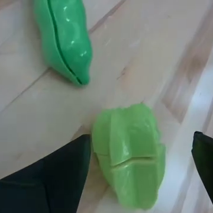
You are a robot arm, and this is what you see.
Give the distance from the end effector fingertips to the light green toy pepper seen at (129, 157).
Answer:
0.015 metres
I want to know the distance between the gripper fingertips and the green pea pod seen at (64, 35).
Answer:
0.078 metres
